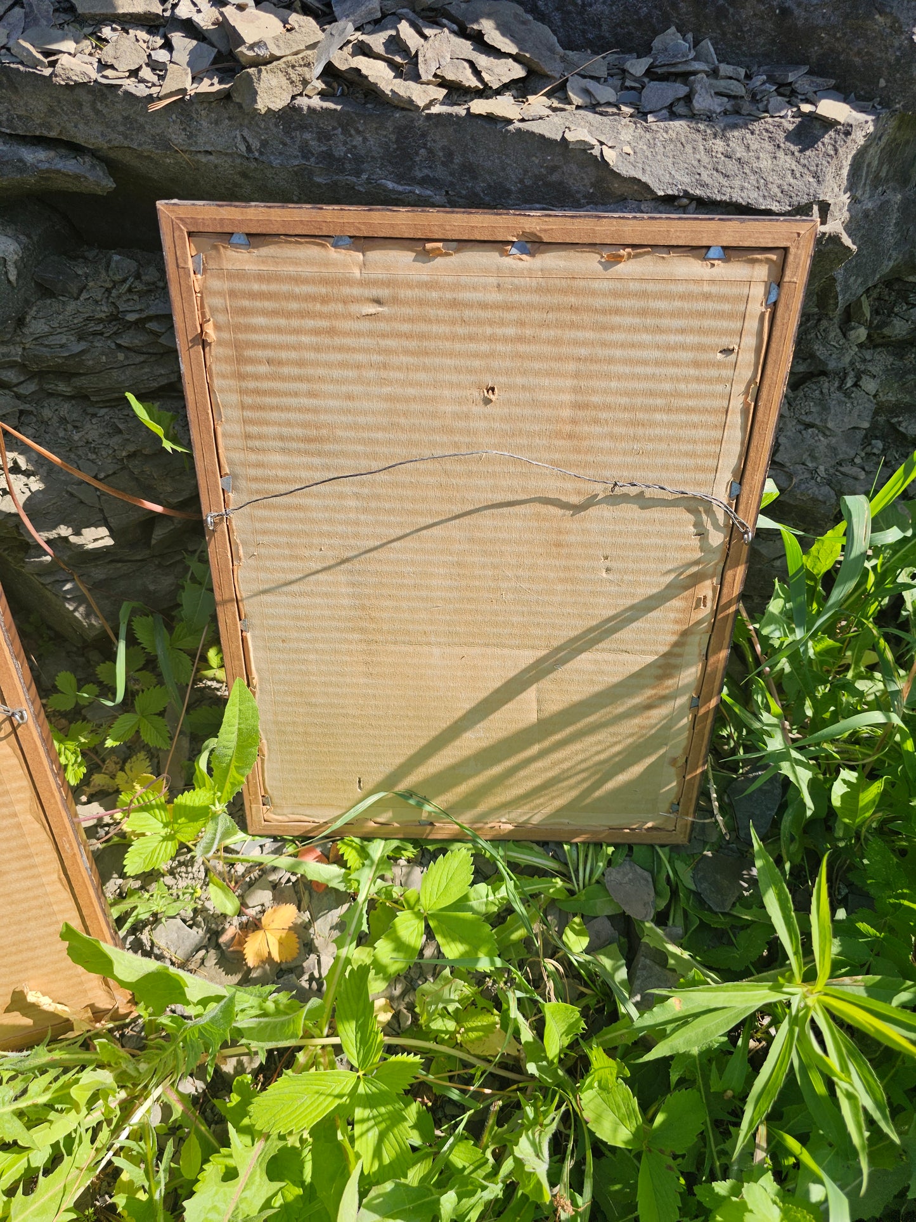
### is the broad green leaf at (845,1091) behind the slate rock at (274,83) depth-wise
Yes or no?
No

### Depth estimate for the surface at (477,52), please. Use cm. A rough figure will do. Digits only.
82

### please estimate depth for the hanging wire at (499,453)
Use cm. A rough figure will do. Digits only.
83

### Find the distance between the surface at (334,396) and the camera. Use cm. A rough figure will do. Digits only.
82

